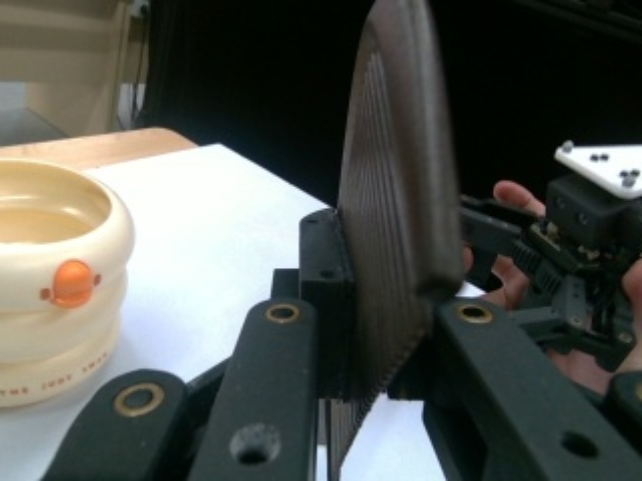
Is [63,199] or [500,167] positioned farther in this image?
[500,167]

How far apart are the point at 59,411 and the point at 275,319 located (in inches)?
8.48

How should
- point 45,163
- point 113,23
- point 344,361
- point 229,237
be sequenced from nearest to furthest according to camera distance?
point 344,361
point 45,163
point 229,237
point 113,23

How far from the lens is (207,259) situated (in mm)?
381

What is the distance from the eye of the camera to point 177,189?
0.463m

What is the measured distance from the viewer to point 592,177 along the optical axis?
0.244 metres

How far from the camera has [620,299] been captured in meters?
0.253

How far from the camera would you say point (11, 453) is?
203 mm

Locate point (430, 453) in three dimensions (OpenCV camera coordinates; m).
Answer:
(0.073, 0.142, 0.290)

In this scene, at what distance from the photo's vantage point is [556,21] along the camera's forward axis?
3.077 feet

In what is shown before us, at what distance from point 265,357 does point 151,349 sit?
0.805 ft

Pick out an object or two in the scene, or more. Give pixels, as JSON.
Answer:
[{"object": "black paddle brush", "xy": [394, 189]}]

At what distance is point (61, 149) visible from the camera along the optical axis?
1.604 ft

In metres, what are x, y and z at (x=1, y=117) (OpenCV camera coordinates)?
(-1.402, -0.541, 1.846)

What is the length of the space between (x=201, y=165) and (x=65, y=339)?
13.94 inches

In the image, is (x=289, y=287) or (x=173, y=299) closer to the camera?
(x=289, y=287)

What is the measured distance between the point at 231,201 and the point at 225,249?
0.305 feet

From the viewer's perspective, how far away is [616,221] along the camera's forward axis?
240 millimetres
